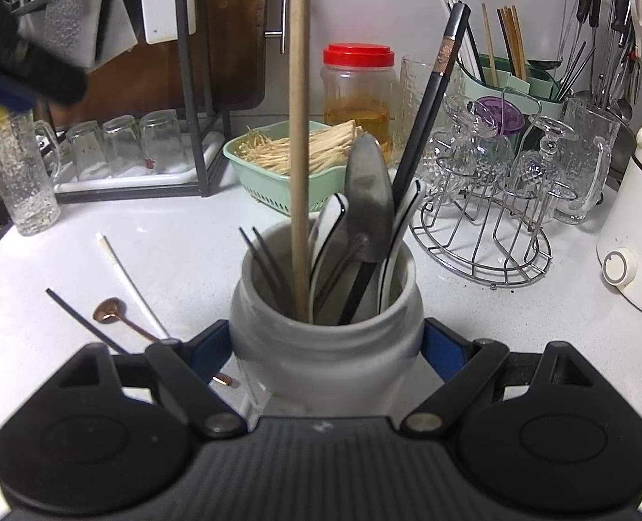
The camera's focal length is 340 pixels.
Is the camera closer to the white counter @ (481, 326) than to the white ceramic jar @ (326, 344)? no
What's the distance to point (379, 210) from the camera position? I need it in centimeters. 10.9 cm
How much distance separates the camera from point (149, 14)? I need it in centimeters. 25.7 cm
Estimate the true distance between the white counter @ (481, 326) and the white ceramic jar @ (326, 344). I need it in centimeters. 20.6 cm
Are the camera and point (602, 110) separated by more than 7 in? yes
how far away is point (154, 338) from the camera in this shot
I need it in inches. 9.6 in
